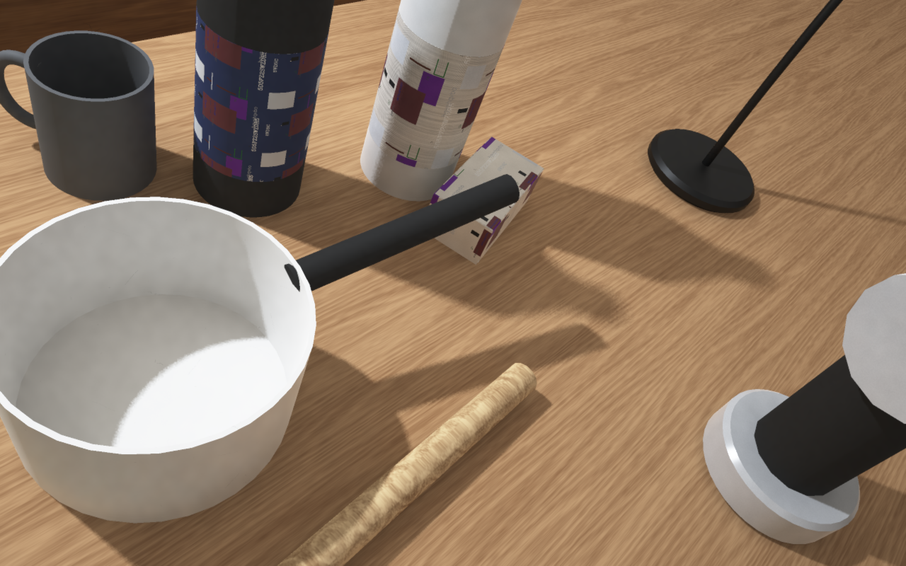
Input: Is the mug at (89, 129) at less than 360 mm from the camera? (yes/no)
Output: No
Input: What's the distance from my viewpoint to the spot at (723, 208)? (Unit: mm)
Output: 752
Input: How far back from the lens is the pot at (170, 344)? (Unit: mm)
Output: 459
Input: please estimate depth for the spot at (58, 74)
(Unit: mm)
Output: 505
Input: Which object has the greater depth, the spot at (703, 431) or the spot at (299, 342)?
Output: spot at (703, 431)
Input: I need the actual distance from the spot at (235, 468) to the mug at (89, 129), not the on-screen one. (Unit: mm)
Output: 262
